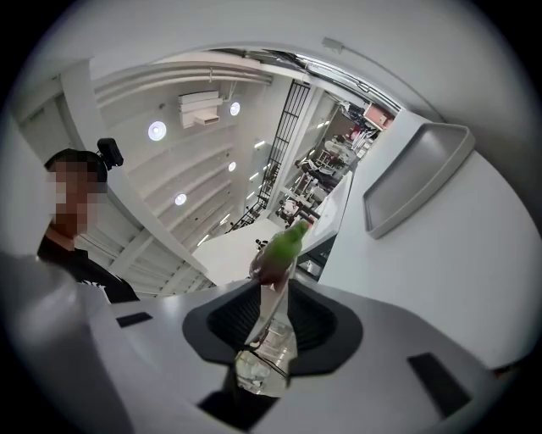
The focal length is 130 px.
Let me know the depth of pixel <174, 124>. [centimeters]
Close to 268.6 cm.
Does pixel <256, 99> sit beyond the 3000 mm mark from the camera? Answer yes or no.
yes
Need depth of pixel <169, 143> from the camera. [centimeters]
Roughly 293.2 cm.
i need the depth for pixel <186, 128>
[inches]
It's 123.2 in away.
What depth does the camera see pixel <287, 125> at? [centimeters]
Depth: 476.5 cm.
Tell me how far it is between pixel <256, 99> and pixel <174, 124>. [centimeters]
They're about 338.4 cm apart.
